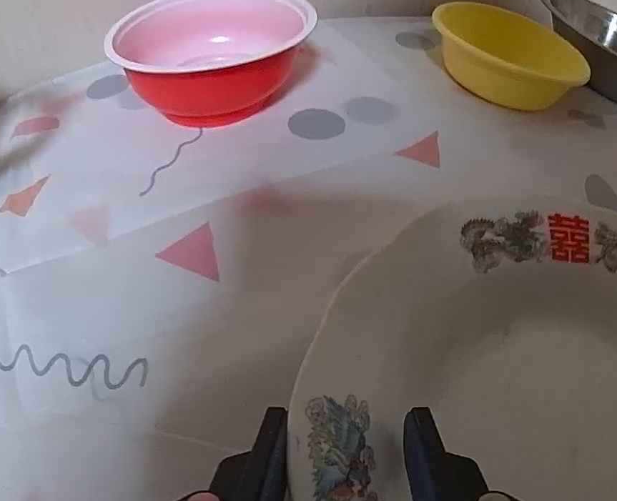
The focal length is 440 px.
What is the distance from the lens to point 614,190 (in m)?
0.24

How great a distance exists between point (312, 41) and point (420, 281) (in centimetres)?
25.1

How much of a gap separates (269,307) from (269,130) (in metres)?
0.11

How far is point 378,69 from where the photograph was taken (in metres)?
0.29

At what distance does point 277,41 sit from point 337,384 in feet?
0.76

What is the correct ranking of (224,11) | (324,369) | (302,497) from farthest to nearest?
(224,11) > (324,369) > (302,497)

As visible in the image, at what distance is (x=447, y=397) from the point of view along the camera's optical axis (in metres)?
0.14

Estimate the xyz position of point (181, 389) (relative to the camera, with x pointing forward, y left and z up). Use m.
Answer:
(0.151, 0.048, -0.050)

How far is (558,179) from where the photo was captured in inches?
9.31

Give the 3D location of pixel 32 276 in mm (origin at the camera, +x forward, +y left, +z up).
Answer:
(177, 131, -8)

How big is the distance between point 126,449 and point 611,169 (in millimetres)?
328

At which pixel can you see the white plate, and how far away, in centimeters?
(528,378), 14.7 centimeters

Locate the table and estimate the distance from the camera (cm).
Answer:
[77,306], 16.9 cm

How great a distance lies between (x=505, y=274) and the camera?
0.505 ft

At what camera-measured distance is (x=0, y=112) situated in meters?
0.26

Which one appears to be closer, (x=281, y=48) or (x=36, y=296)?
(x=36, y=296)

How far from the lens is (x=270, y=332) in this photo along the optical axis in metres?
0.17

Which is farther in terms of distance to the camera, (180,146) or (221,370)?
(180,146)

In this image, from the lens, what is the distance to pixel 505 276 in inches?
6.07
